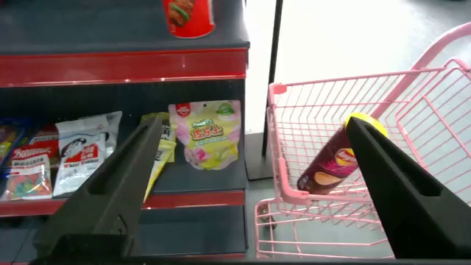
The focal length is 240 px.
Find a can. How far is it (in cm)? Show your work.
Location: (334, 164)
Edge pixels: (326, 143), (354, 170)
Span in pixels = √((354 − 326)² + (170 − 143)²) = 39 px
True span ≈ 6.8 cm
Depth = focal length × true span ÷ span in pixels = 240 × 6.8 ÷ 39 = 41.8 cm
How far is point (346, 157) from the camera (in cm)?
39.9
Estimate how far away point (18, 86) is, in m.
0.334
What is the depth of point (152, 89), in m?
0.744
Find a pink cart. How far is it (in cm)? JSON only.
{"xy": [429, 124], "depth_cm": 141.7}
